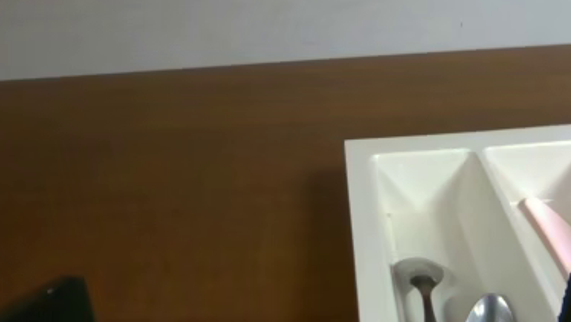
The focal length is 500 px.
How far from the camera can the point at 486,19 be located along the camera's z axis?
562 mm

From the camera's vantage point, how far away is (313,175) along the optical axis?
1.366 ft

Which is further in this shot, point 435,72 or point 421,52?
point 421,52

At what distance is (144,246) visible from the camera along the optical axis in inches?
14.65

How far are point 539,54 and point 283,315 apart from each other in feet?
1.462

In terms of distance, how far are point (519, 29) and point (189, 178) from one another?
422 millimetres

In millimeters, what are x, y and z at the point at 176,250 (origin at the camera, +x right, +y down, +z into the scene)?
(-75, 62, 363)

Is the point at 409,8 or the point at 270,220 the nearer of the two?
the point at 270,220

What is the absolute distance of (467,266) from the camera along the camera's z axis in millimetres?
314

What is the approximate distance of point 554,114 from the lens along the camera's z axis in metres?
0.446

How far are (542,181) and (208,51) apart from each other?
415mm

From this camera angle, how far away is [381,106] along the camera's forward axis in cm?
49.8

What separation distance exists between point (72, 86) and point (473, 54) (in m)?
0.488

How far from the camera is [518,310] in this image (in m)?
0.261

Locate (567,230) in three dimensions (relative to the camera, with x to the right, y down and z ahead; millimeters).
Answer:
(188, 47, 320)

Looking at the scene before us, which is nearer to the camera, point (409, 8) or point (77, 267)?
point (77, 267)

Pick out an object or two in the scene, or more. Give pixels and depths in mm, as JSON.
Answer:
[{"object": "container", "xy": [368, 172], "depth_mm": 332}]

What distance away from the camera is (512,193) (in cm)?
35.0
